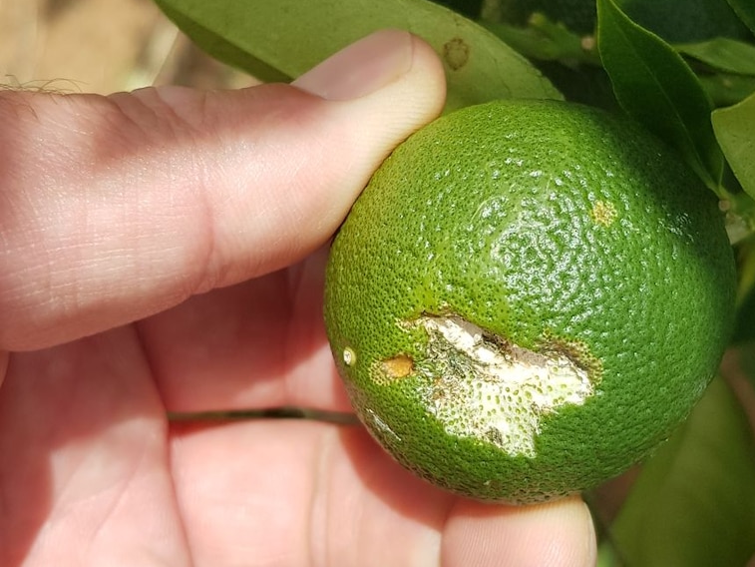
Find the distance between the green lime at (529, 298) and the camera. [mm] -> 153 millimetres.
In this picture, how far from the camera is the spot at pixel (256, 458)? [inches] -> I'd estimate 8.8 inches.
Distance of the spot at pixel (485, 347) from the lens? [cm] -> 15.8 centimetres from the camera.
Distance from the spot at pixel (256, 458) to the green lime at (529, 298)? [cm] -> ~8.6 centimetres
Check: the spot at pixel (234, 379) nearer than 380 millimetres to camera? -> yep
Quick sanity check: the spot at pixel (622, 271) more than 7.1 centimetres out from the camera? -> yep
